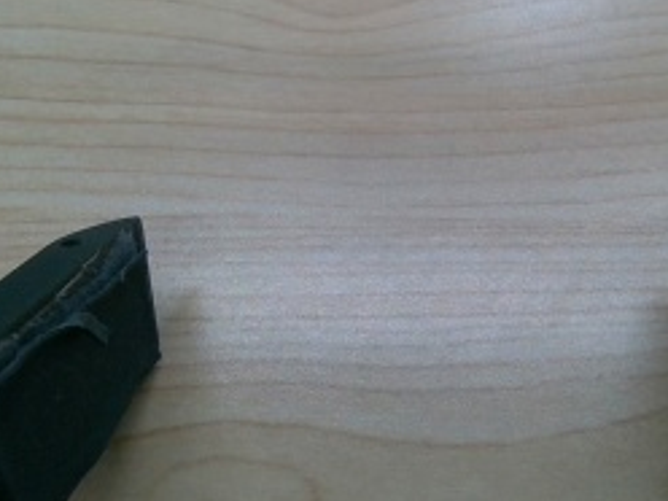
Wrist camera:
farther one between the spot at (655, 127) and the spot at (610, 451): spot at (655, 127)
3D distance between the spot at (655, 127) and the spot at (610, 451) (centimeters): 6.2
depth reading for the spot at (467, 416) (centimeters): 9.1
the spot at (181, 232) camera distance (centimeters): 10.8
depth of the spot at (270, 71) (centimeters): 12.0
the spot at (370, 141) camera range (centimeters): 11.2
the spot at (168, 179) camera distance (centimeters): 11.2
